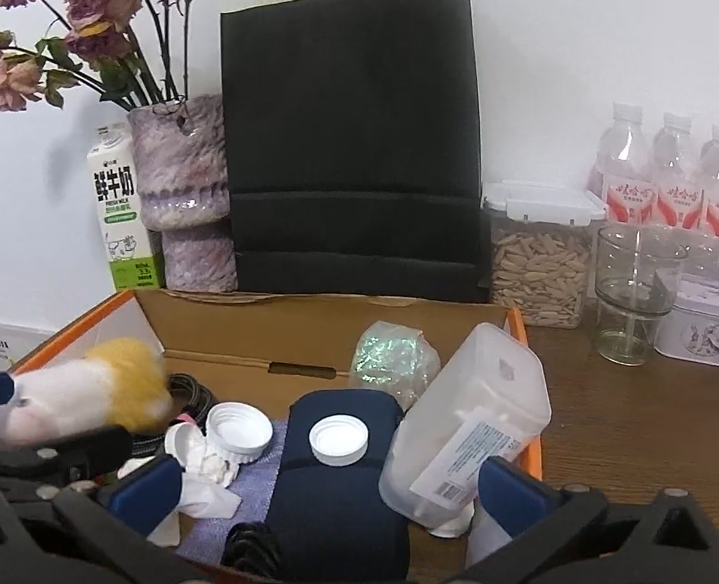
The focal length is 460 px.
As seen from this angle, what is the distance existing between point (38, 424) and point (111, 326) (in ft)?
0.53

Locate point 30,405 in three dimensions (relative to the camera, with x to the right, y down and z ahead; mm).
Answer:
(-186, 59, 204)

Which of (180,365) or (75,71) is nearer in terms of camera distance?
(180,365)

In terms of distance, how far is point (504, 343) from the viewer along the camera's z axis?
0.21 m

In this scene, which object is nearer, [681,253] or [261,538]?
[261,538]

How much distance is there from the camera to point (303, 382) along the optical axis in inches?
14.09

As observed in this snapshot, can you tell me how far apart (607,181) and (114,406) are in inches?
18.34

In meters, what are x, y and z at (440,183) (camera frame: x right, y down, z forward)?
(0.072, -0.097, 0.395)

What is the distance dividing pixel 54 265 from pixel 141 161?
1.537ft

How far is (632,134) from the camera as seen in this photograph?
0.39 m

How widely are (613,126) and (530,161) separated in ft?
0.34

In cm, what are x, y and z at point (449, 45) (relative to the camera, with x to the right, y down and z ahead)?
(7.7, -20.9, 34.0)

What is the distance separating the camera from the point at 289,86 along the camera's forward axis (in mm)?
405

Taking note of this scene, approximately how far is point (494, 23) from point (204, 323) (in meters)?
0.43

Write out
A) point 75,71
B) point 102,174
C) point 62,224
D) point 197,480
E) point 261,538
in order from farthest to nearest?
point 62,224, point 102,174, point 75,71, point 197,480, point 261,538

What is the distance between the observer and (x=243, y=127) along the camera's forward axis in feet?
1.41

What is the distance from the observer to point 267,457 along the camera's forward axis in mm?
262

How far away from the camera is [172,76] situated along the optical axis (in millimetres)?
453

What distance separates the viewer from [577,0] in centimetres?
37.7

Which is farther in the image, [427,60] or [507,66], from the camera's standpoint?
[507,66]

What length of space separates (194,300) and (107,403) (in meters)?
0.15

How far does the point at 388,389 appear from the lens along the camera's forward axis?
0.28m

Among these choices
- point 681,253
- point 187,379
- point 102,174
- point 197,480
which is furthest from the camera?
point 102,174
